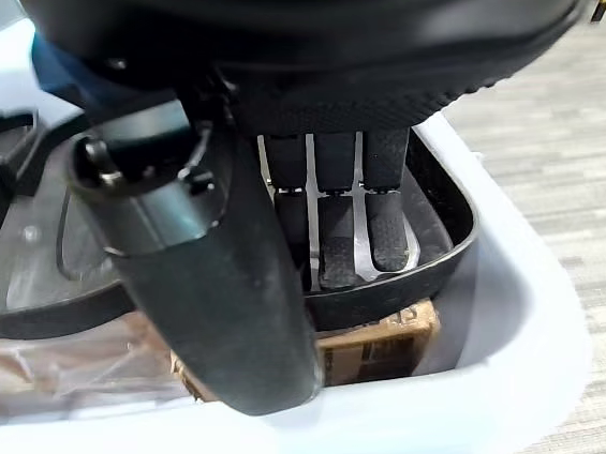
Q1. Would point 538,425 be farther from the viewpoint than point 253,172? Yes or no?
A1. yes

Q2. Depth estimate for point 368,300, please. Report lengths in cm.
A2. 11.8

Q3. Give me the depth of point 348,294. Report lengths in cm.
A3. 11.5

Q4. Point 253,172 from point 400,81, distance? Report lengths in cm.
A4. 3.3

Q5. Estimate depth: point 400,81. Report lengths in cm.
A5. 6.3

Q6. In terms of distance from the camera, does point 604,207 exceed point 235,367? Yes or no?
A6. yes

